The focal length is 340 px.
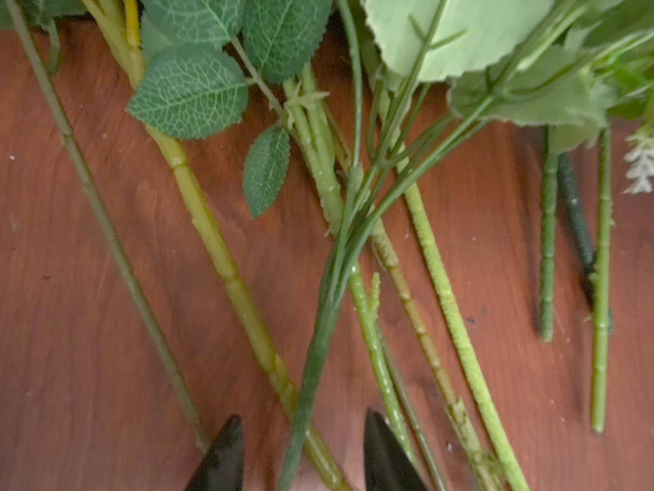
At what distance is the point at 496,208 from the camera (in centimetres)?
17.6

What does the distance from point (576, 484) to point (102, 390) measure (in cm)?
19.8

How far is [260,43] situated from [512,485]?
185 mm

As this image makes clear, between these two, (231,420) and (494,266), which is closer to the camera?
(231,420)

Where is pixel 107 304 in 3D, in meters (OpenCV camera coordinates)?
(-0.085, 0.021, 0.127)

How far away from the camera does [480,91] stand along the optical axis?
100 mm

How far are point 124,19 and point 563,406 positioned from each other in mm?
233

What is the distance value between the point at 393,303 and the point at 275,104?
93mm

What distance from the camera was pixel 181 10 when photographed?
11.0cm

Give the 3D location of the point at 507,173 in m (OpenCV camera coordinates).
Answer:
(0.092, -0.035, 0.182)

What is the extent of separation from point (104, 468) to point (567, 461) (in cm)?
18.7

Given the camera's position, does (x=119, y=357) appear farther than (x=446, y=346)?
No

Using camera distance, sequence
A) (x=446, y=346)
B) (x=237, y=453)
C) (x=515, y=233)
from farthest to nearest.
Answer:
(x=515, y=233) > (x=446, y=346) > (x=237, y=453)

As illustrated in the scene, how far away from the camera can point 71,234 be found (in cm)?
12.9

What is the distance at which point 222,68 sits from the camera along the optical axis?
0.118 m

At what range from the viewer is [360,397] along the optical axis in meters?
0.143

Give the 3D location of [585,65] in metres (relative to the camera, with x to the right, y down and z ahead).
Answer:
(0.070, -0.046, 0.096)

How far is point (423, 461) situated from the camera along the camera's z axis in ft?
0.471

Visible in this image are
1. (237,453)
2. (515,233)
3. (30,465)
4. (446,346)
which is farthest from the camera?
(515,233)

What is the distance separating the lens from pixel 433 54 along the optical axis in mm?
93

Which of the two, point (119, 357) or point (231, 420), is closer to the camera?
point (231, 420)

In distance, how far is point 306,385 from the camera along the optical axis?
0.116 m
